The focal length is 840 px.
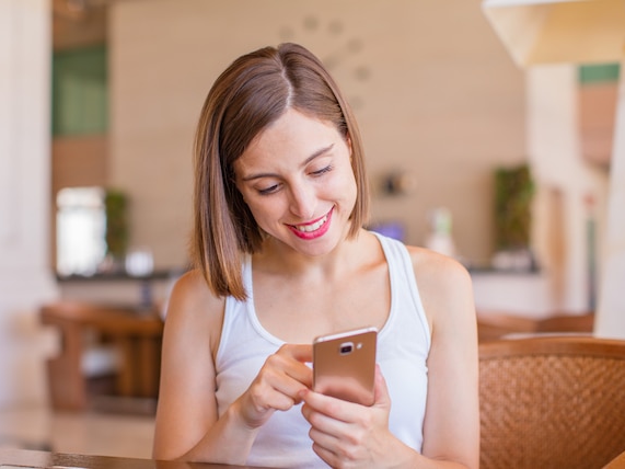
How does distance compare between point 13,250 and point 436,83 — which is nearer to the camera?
point 13,250

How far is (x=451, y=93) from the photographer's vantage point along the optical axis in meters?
8.58

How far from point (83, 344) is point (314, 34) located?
4774 millimetres

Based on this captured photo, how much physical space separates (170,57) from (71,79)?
2.97m

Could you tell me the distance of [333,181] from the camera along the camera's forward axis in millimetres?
1234

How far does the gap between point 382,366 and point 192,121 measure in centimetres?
880

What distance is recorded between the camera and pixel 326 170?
123 centimetres

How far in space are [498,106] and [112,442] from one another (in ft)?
17.8

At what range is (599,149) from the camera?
43.4 ft

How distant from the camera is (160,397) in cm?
133

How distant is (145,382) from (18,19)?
2.52m

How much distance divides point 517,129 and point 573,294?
3.14 meters

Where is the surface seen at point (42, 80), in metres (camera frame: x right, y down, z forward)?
(-1.82, -1.03, 5.66)

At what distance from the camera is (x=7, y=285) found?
5379mm

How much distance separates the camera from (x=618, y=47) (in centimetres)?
193

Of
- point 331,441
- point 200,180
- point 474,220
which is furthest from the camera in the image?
point 474,220

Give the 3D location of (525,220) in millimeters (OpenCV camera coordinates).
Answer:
(2021, -130, 7922)

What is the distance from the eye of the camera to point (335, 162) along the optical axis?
1238 mm

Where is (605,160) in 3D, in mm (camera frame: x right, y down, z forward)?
(4934, -1243, 14051)

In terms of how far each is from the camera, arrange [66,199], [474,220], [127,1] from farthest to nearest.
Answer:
[66,199] > [127,1] > [474,220]

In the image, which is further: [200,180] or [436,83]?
[436,83]

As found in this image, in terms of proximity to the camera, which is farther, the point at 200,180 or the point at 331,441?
the point at 200,180

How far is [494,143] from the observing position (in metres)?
8.40
